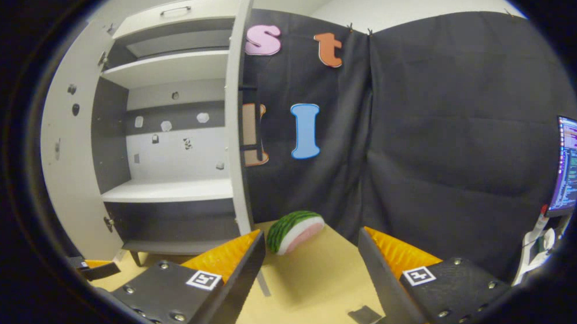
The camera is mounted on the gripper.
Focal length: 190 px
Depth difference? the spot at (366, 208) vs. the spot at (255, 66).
35.3 centimetres

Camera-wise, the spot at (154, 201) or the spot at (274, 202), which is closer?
the spot at (154, 201)

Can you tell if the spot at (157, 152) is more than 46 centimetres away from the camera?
yes

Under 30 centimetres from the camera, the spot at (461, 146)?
no

